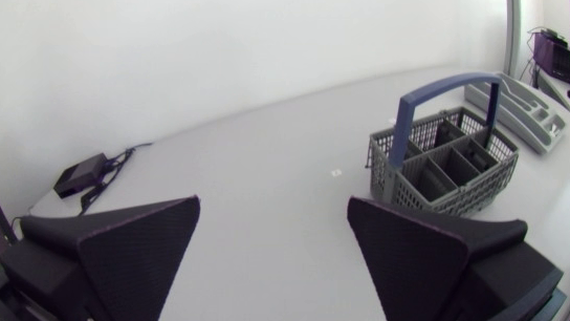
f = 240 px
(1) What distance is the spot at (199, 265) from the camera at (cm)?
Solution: Maybe 34.4 centimetres.
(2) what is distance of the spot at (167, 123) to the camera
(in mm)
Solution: Somewhere near 701 millimetres.
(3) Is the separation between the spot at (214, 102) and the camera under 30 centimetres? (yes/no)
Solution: no
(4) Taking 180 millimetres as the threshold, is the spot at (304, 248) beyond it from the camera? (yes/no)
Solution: yes
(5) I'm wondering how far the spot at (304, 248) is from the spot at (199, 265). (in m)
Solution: Approximately 0.172 metres.
